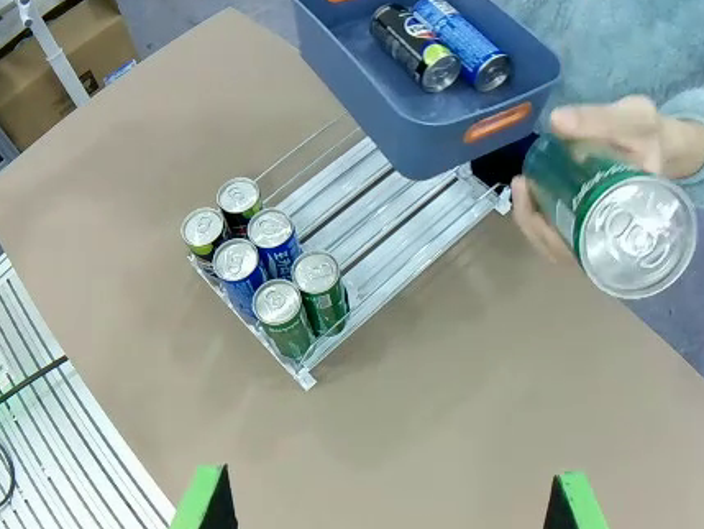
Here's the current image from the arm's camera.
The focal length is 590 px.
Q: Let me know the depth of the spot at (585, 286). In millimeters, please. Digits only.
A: 741
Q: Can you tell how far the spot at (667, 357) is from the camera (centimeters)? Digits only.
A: 68.7
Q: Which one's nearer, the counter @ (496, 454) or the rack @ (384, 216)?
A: counter
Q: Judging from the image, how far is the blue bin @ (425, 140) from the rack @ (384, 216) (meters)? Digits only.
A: 0.275
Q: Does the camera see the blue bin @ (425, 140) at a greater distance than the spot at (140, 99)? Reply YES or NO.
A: NO
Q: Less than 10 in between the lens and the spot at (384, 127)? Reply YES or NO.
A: NO
